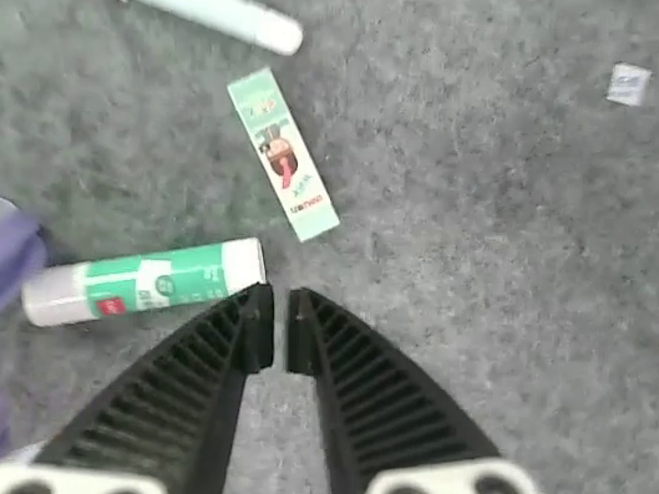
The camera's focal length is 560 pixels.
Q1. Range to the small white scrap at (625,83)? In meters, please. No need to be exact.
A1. ~0.21 meters

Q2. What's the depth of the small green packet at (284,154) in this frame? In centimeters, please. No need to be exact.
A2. ~20 centimeters

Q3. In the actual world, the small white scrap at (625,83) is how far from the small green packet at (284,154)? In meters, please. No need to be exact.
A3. ~0.13 meters

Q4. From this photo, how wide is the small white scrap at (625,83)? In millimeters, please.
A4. ~15 millimeters

